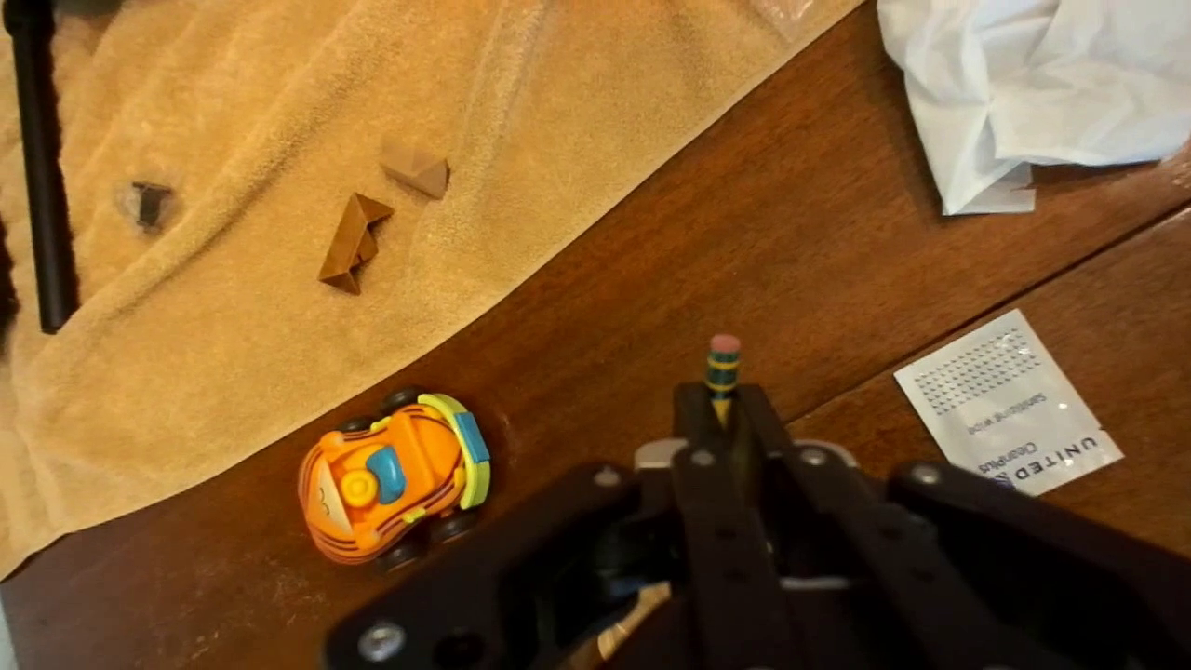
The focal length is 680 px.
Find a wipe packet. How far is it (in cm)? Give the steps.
Position in the image: (1009, 406)
Edges: (957, 338), (1055, 487)
Span in pixels = √((1055 − 957)² + (487 − 338)²) = 178 px
Real span ≈ 8.0 cm
Depth = focal length × real span ÷ span in pixels = 680 × 8.0 ÷ 178 = 30.6 cm
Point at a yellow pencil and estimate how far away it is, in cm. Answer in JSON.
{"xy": [721, 372], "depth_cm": 16.5}
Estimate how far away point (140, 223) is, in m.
0.523
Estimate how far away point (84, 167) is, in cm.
55.8
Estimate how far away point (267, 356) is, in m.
0.488
